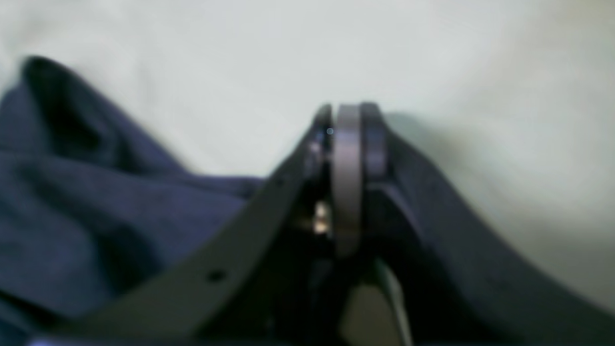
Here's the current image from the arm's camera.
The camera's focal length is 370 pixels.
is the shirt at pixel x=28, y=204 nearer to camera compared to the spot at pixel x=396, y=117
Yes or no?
no
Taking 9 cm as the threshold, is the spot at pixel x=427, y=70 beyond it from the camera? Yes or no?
yes
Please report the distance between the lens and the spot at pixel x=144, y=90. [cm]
15.4 cm
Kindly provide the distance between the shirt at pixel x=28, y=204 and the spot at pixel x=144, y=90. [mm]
62 mm
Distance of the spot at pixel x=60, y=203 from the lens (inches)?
6.0 in
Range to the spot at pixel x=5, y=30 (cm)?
18.2 cm
